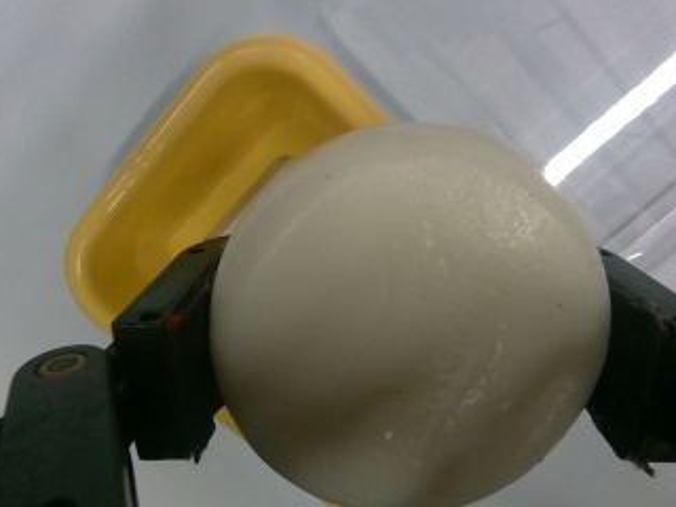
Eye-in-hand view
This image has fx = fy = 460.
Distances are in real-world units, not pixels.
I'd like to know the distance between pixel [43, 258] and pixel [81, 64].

6.8 centimetres

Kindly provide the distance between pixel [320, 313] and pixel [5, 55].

14.1 centimetres

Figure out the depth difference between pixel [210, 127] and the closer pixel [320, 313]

4.8 centimetres

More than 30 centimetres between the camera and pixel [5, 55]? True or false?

false

